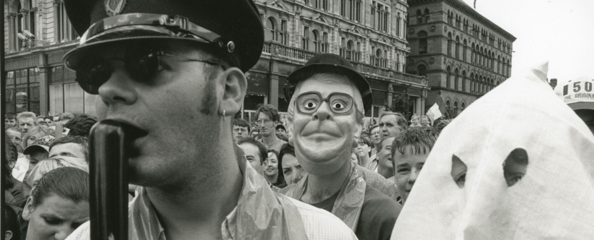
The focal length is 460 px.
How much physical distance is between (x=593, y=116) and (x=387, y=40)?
106 ft

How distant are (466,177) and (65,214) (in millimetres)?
2024

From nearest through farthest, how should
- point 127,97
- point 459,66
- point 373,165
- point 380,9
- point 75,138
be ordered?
point 127,97 < point 75,138 < point 373,165 < point 380,9 < point 459,66

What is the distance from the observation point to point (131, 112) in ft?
3.69

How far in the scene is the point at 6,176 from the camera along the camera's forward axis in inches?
133

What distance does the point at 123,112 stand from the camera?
1.13 meters

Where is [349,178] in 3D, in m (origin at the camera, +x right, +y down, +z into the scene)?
(0.27, 0.30, 2.38)

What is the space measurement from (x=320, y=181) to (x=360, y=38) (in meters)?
29.2

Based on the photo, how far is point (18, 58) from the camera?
2000 centimetres

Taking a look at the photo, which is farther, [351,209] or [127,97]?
[351,209]

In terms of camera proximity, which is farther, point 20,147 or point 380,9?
point 380,9

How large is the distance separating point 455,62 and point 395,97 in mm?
16423

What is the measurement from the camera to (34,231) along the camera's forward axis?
7.50ft

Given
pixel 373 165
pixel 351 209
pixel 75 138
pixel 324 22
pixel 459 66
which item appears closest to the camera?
pixel 351 209

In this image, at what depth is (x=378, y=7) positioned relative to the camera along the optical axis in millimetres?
32938

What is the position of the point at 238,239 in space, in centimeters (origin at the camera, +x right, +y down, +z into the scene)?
(-16, 33, 126)

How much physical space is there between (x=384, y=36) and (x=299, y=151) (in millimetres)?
32590

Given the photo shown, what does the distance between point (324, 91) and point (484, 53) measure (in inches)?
2197

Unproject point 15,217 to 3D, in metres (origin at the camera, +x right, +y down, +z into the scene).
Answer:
(-1.74, 0.60, 2.82)

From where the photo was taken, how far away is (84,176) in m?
2.50

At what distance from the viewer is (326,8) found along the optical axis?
27.6m

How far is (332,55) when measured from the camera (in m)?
2.41
